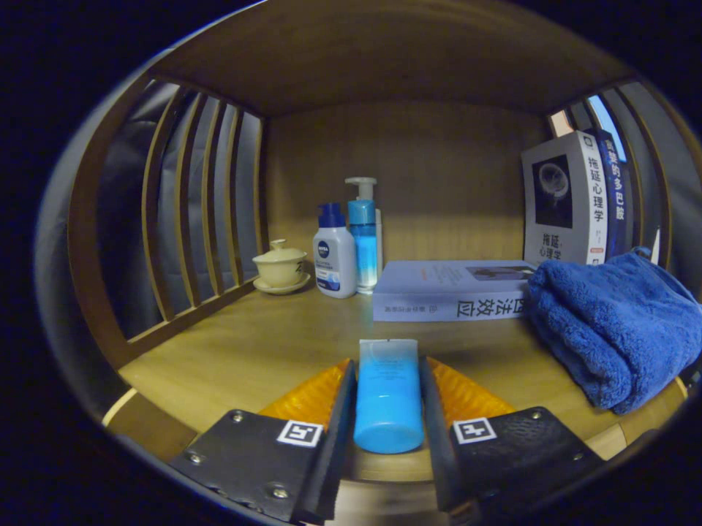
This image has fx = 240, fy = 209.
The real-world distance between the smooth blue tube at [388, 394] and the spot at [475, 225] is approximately 0.347m.
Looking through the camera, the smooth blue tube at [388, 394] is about 0.096m away.
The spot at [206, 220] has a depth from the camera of 0.276m.
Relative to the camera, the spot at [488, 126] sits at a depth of 0.301m.
